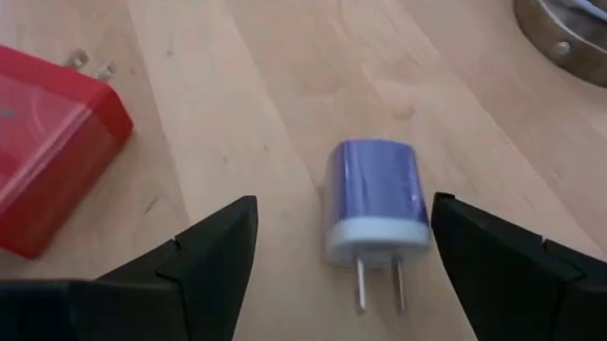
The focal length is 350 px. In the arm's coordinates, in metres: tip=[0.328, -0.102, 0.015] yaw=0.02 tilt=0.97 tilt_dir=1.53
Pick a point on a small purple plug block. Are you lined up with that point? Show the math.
Small purple plug block: at (379, 201)
Spot straight below the gripper: (344, 208)
Gap right in the picture ≈ 0.009 m
Gap up in the picture ≈ -0.001 m
Picture right, in the arm's axes = (cos(yaw), sin(yaw)) = (cos(0.02), sin(0.02)) = (1.000, 0.020)
Picture up, in the arm's axes = (-sin(yaw), cos(yaw)) = (-0.020, 1.000)
Move = gap right × picture right + gap up × picture up = 0.009 × (1.000, 0.020) + (-0.001) × (-0.020, 1.000) = (0.009, -0.001) m
Goal = tip + move = (0.328, -0.102) + (0.009, -0.001) = (0.337, -0.103) m
Distance to move = √(0.009² + (-0.001)²) = 0.009 m
Lined up (within 0.02 m)? 0.009 < 0.02, so yes
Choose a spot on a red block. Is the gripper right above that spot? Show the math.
Red block: at (31, 159)
Spot straight below the gripper: (344, 208)
Gap right in the picture ≈ -0.092 m
Gap up in the picture ≈ 0.007 m
Picture right, in the arm's axes = (cos(yaw), sin(yaw)) = (cos(0.02), sin(0.02)) = (1.000, 0.020)
Picture up, in the arm's axes = (-sin(yaw), cos(yaw)) = (-0.020, 1.000)
Move = gap right × picture right + gap up × picture up = -0.092 × (1.000, 0.020) + 0.007 × (-0.020, 1.000) = (-0.092, 0.005) m
Goal = tip + move = (0.328, -0.102) + (-0.092, 0.005) = (0.236, -0.097) m
Distance to move = √((-0.092)² + 0.005²) = 0.092 m
Lined up (within 0.02 m)? 0.092 ≥ 0.02, so no
